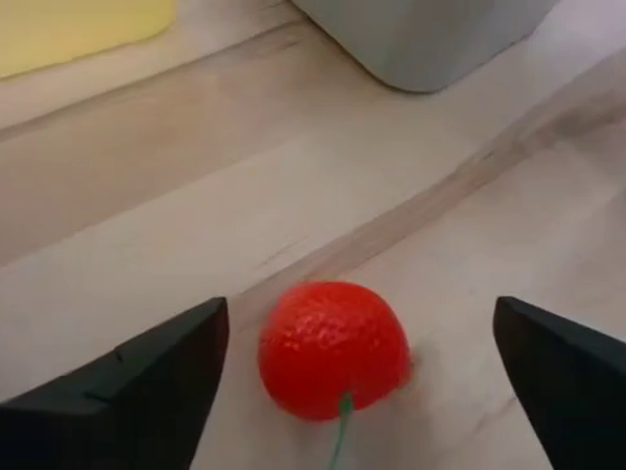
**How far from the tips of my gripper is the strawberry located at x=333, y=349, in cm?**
1.3 cm

